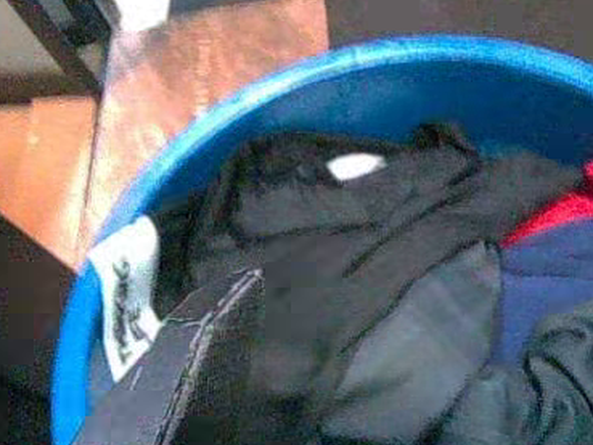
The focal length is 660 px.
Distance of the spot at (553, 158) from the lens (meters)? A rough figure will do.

0.34 meters

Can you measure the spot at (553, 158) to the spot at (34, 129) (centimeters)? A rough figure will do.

91 centimeters

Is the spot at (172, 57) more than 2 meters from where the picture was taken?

no

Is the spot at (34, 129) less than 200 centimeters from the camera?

yes

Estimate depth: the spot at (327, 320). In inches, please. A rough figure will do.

11 inches

